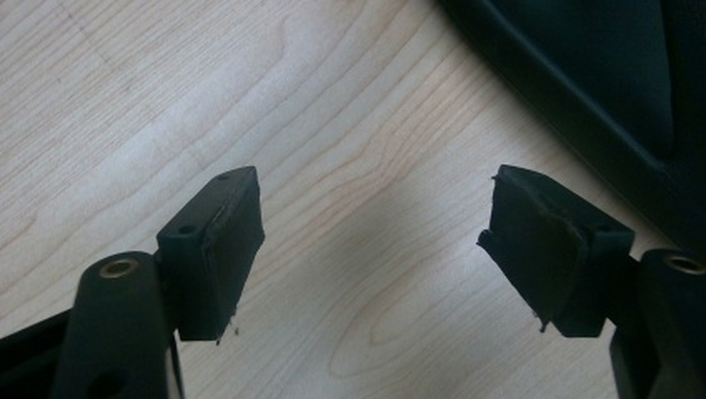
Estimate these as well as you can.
Give me the range from the camera to the point at 205,155.
Options: 155 mm | 260 mm
155 mm
depth of the point at 25,283
Options: 154 mm | 79 mm
154 mm
How far does the camera sit from the point at 122,87?
Options: 156 mm | 327 mm
156 mm
What's the distance from my viewpoint to the point at 556,98?
Options: 587 mm | 279 mm | 132 mm
132 mm
The point at 581,341 is how far from the camera?
Options: 329 mm | 150 mm
150 mm
Camera distance of the point at 368,381?
Options: 632 mm | 308 mm | 150 mm
150 mm
How far away does the point at 330,200 sit from the point where this was shot?
Options: 444 mm | 90 mm | 153 mm | 261 mm
153 mm
How far is it from the point at 368,381 over to the point at 25,283?
Options: 153 mm | 248 mm
153 mm
